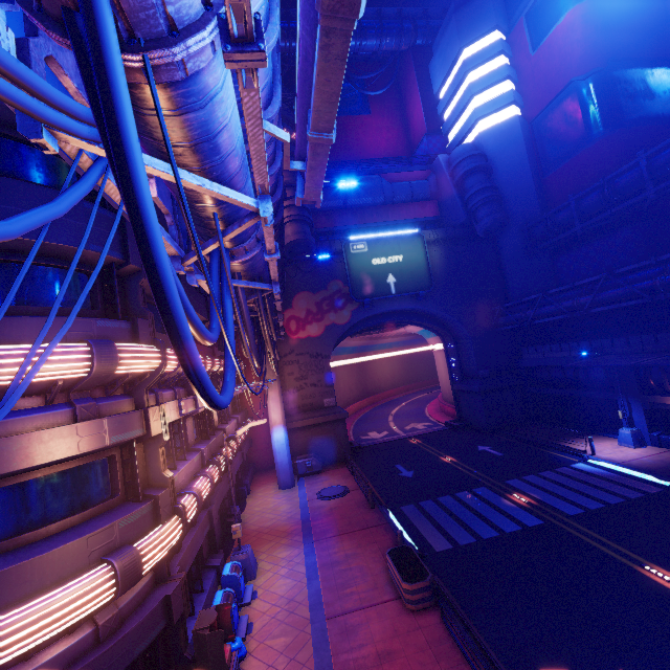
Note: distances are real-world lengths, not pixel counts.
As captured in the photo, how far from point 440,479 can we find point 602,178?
22.6 metres

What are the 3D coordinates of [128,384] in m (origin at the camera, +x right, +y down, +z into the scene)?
(-5.76, 1.38, 9.33)

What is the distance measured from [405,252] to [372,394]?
35.7 metres

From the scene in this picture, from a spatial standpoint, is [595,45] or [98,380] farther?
[595,45]

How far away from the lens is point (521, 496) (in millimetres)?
17016

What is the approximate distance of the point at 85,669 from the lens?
6648 millimetres

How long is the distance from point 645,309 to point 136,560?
2763 cm

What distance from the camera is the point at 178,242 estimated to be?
275 inches

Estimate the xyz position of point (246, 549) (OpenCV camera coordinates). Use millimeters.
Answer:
(-3693, 8937, 13984)

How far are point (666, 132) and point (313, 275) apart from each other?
91.8 ft

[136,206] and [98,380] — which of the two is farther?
[98,380]

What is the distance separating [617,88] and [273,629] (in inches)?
1493

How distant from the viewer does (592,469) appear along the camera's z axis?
1875cm

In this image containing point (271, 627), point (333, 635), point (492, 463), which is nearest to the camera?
point (333, 635)

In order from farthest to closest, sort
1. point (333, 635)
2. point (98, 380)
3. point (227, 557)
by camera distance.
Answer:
1. point (227, 557)
2. point (333, 635)
3. point (98, 380)

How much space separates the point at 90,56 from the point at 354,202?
105 ft

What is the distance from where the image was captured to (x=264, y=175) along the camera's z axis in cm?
459

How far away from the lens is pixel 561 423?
2708cm

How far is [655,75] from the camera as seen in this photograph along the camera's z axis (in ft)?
81.9

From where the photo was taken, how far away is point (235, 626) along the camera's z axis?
419 inches

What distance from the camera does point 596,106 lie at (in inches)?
973

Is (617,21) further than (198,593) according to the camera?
Yes

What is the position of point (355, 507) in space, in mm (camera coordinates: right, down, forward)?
(1135, 9574, 18625)
